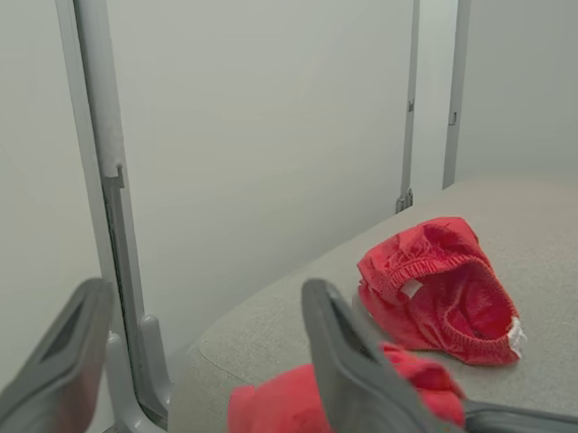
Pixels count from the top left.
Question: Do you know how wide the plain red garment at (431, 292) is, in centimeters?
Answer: 10.5 centimeters.

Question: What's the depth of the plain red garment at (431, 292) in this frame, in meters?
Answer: 0.458 meters.

